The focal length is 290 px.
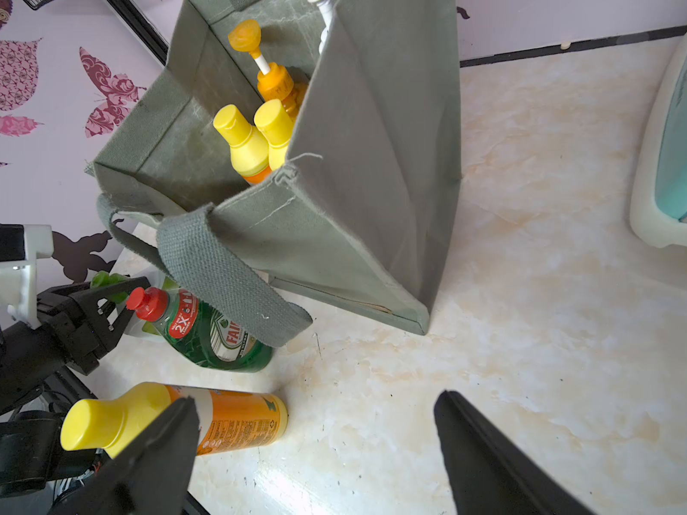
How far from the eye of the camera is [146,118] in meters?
0.232

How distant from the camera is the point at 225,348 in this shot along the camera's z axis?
13.41 inches

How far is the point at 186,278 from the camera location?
144 mm

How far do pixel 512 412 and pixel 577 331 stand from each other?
9.9cm

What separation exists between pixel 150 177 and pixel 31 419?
0.388 metres

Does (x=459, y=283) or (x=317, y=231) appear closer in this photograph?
(x=317, y=231)

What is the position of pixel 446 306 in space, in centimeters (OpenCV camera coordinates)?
(12.2, 5.4, 36.3)

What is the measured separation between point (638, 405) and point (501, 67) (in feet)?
1.457

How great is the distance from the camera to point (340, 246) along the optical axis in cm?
18.4

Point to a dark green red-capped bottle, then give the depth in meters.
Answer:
(205, 330), 0.312 meters

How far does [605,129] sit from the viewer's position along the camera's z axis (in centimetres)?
38.0

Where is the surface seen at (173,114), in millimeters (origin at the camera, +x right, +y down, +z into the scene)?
(-156, -122, 245)

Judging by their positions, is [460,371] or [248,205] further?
[460,371]

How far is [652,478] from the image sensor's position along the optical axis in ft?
0.859

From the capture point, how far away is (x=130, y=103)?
0.664m

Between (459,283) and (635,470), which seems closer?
(635,470)

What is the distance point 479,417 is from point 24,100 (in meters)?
0.855

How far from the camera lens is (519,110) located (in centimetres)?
43.1
